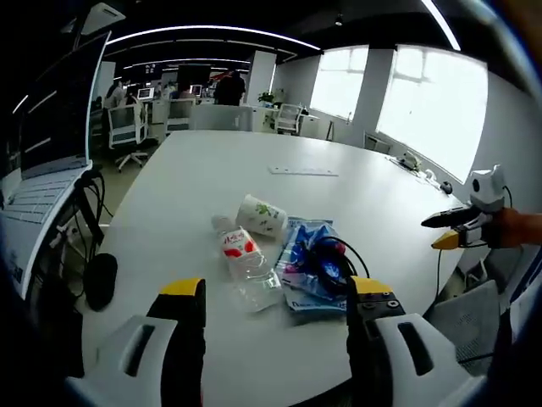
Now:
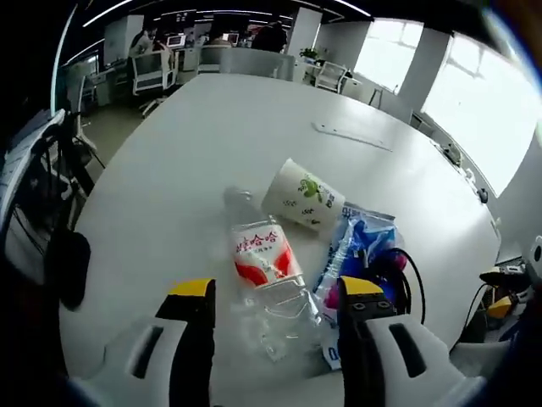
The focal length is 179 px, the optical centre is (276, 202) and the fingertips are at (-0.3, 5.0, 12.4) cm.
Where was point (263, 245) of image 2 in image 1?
[237, 238]
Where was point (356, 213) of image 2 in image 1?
[300, 222]
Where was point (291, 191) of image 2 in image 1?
[251, 212]
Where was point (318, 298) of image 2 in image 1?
[277, 270]
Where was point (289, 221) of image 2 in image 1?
[255, 233]
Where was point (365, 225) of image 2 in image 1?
[306, 228]
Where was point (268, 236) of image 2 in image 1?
[240, 234]
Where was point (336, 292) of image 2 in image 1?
[291, 267]
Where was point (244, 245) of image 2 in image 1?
[227, 240]
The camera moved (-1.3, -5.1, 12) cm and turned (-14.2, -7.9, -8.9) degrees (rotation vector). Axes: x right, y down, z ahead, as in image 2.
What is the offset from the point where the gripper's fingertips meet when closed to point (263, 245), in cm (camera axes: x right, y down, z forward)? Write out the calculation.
Match in image 1: (237, 238)
Lens distortion: small
With the camera's turn undone = (237, 238) rotated by (14.2, 7.9, 8.9) degrees = (261, 189)
Parallax in y = 189 - 245 = -56 px
Pixels from centre = 189 - 202 = -13 px
Depth = (focal length * move down - pixels from centre * move ahead) / parallax = (179 * (-5.1) - (-13) * 12) / (-56) = (-912.9 - (-156)) / (-56) = -756.9 / (-56) = 13.5 cm
Right of the camera = (x - centre x) * depth / focal length = (263 - 276) * 13.5 / 179 = -1.0 cm
Down from the camera = (y - centre y) * depth / focal length = (245 - 202) * 13.5 / 179 = 3.2 cm
Offset = (right, down, depth) - fingertips = (-1.0, 3.2, 13.5) - (-0.3, 5.0, 12.4) = (-0.7, -1.8, 1.1) cm
Between the fingers? maybe
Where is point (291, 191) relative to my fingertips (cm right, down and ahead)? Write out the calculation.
Match in image 1: (251, 212)
Lens distortion: small
With the camera's turn undone = (251, 212) rotated by (14.2, 7.9, 8.9) degrees = (278, 165)
Parallax in y = 165 - 191 = -26 px
Pixels from centre = 165 - 202 = -37 px
Depth = (focal length * move down - pixels from centre * move ahead) / parallax = (179 * (-5.1) - (-37) * 12) / (-26) = (-912.9 - (-444)) / (-26) = -468.9 / (-26) = 18.0 cm
Right of the camera = (x - centre x) * depth / focal length = (291 - 276) * 18.0 / 179 = 1.5 cm
Down from the camera = (y - centre y) * depth / focal length = (191 - 202) * 18.0 / 179 = -1.1 cm
Offset = (right, down, depth) - fingertips = (1.5, -1.1, 18.0) - (-0.3, 5.0, 12.4) = (1.8, -6.1, 5.6) cm
Between the fingers? no
